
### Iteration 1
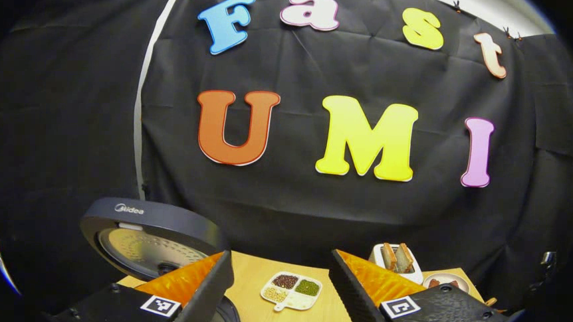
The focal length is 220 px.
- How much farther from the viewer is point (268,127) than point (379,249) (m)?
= 0.211
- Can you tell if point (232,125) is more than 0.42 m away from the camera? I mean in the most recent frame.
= Yes.

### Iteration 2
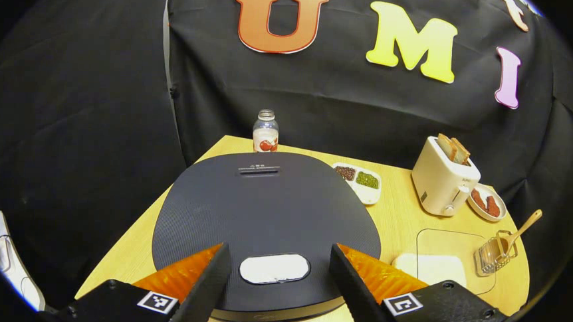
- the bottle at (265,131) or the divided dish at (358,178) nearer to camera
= bottle
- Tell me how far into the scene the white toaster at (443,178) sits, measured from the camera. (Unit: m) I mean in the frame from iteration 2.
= 0.402
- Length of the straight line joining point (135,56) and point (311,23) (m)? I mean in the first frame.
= 0.720
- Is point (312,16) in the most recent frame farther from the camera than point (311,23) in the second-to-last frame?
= No.
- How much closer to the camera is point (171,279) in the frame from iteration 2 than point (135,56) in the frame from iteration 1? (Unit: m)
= 0.513
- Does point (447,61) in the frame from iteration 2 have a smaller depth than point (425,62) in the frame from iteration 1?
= Yes.
